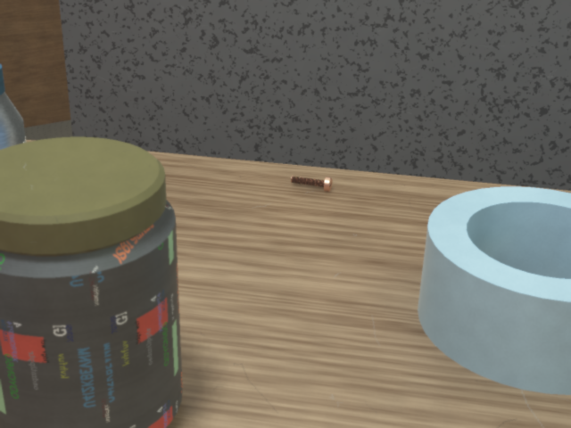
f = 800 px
real distance the point at <508, 214> to the bolt @ <313, 182> (centimetres) = 15
proximity winner the bolt @ <313, 182> vs the point at <154, 269> = point at <154, 269>
the point at <28, 123> depth from viewpoint (centimetres) = 309
measured depth of the point at <544, 272> (centimetres) = 43
